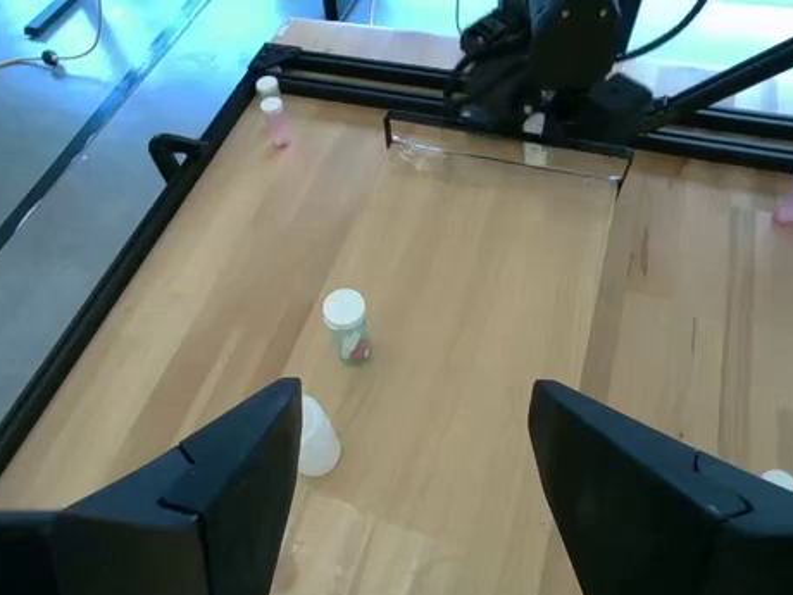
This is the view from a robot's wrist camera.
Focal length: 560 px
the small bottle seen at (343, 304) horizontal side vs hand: left
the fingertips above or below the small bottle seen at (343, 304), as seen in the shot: below
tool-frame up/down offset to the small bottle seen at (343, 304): 56 millimeters down
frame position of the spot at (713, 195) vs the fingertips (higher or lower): higher
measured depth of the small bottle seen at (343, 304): 345 millimeters
